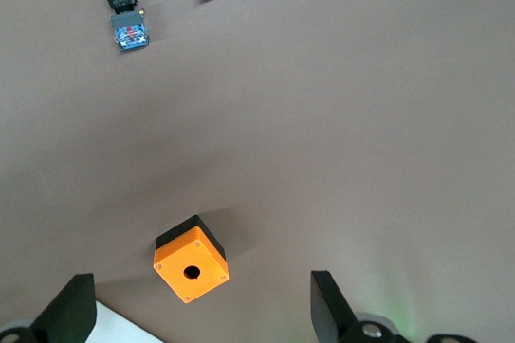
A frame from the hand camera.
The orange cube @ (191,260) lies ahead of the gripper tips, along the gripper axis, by 0.296 m.
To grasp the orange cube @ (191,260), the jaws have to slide left.
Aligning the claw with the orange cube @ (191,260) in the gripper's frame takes 0.033 m to the left and 0.123 m down.
